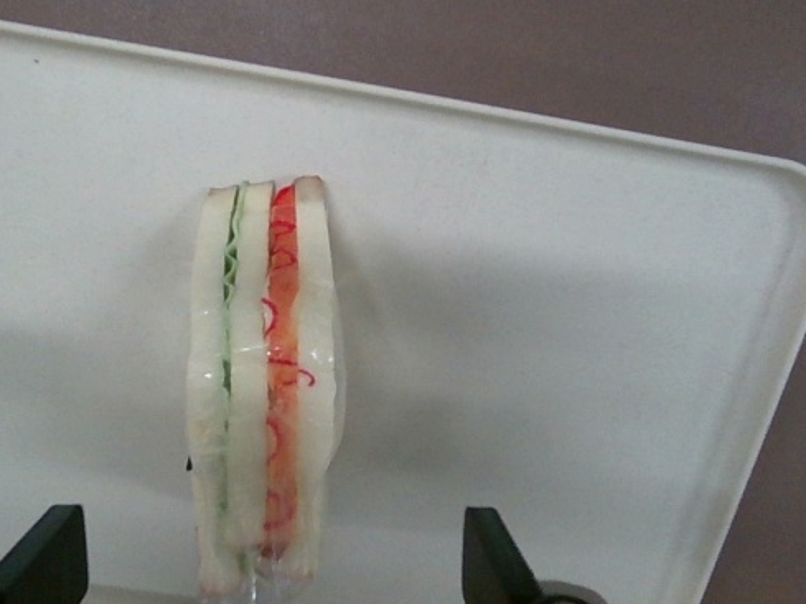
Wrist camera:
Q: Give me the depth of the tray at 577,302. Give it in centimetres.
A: 27.3 centimeters
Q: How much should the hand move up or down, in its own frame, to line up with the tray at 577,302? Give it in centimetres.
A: up: 3.7 centimeters
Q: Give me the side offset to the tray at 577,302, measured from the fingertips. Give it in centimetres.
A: right: 12.0 centimeters
